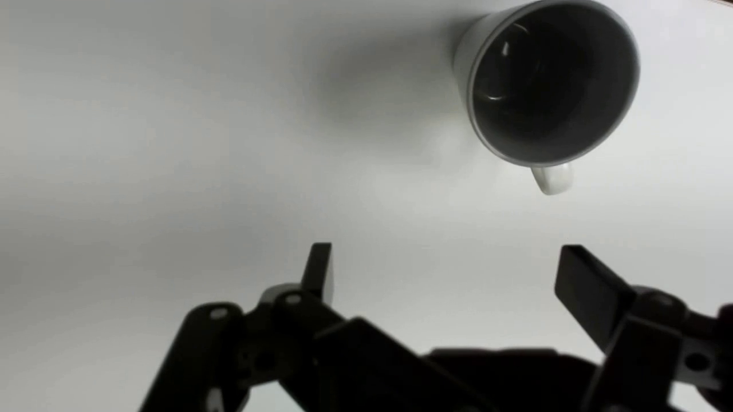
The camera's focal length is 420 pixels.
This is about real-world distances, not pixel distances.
What is the distance between the spot at pixel (458, 94) and the spot at pixel (682, 220), measured point to point? Roughly is fine. Tell me briefly.
approx 23cm
What is the distance between the spot at pixel (162, 109) and the spot at pixel (2, 309), measured point to point? Roughly is fine. Tell me briefly.
approx 32cm
What is the distance between the spot at pixel (515, 87) and the spot at pixel (696, 246), measured point to point? Roughly is fine. Tell me briefly.
approx 23cm
Depth difference? the spot at pixel (2, 309) vs. the spot at pixel (515, 87). Roughly is fine. Tell me briefly.
Around 14cm, I think.
Is the spot at pixel (458, 94) in excess of 50cm from the lens?
No.
Find the distance between the spot at pixel (594, 240) and the camera. Roughly is fine. Tell me briefly.
It's about 38cm away.
How much distance separates the camera from the spot at pixel (682, 220)? Roughly is fine. Tell me briefly.
Looks like 37cm.
